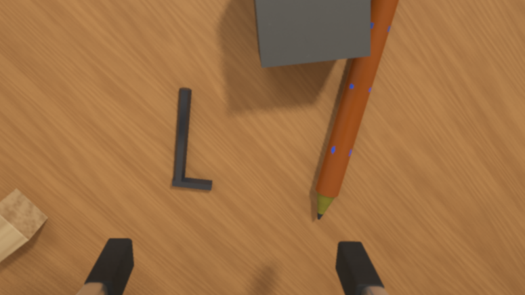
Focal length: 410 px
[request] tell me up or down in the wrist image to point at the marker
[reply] up
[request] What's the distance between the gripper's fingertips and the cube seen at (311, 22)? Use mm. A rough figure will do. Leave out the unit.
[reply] 98
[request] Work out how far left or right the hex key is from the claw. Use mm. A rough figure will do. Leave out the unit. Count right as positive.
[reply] -29
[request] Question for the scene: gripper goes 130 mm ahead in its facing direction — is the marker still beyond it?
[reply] No.
